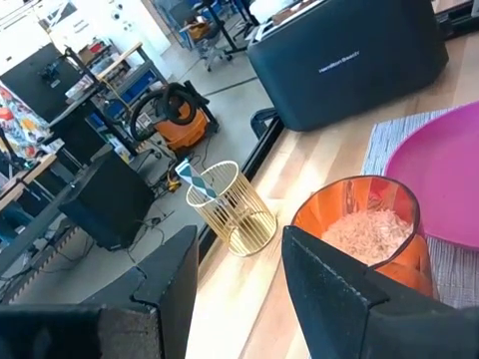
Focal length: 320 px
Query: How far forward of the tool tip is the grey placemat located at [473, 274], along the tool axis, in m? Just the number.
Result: 0.121
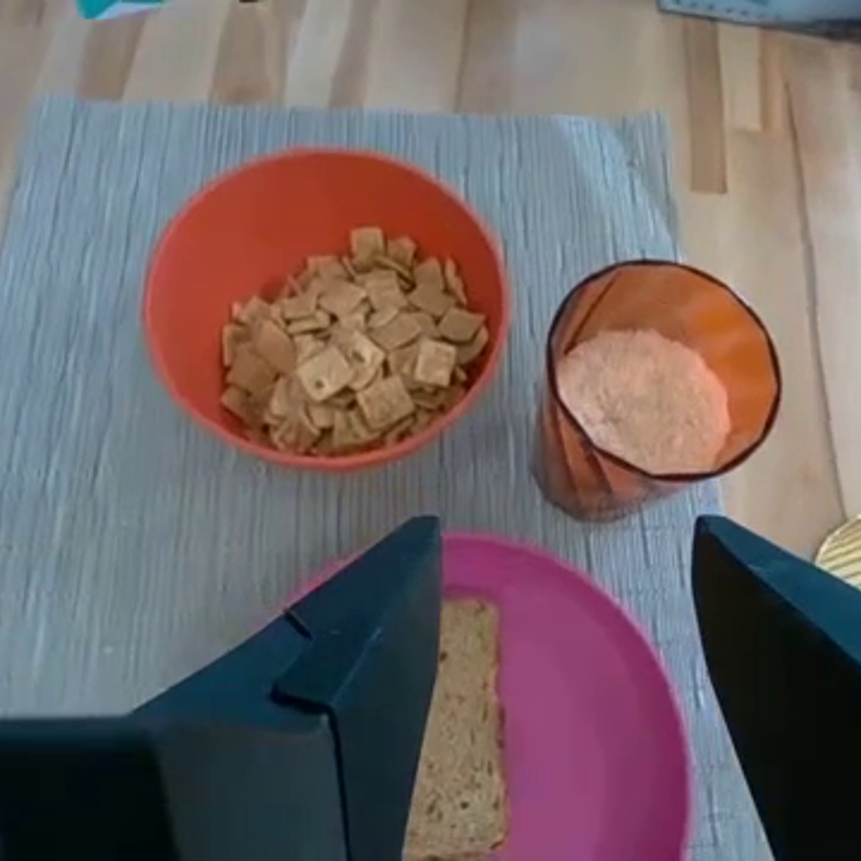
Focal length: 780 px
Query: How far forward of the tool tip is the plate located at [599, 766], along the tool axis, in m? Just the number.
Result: 0.163
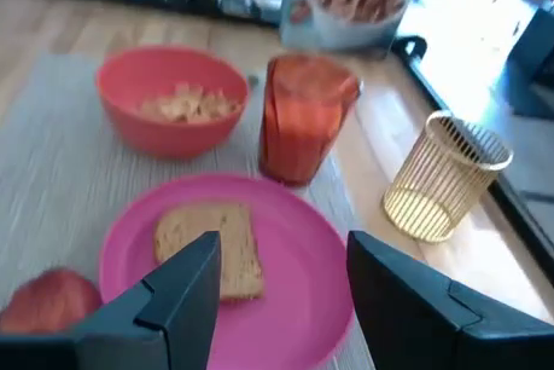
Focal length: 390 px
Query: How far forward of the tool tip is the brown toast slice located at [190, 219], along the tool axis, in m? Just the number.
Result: 0.221
